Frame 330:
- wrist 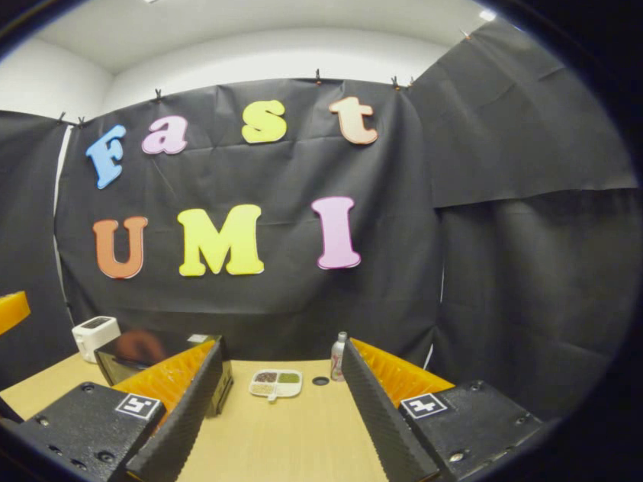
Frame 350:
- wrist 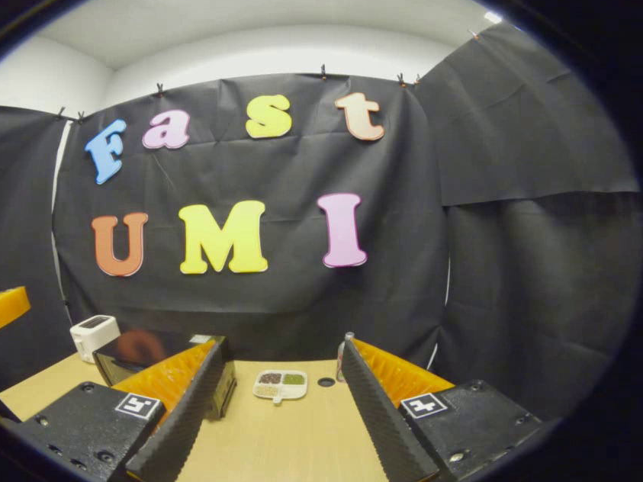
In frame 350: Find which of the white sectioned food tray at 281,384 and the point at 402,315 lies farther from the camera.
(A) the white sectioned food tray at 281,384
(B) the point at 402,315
B
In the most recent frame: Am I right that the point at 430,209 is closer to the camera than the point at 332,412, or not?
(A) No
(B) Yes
A
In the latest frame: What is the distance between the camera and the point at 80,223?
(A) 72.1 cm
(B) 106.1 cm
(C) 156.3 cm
A
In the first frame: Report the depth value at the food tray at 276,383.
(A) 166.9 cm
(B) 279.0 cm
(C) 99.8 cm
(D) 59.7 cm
D
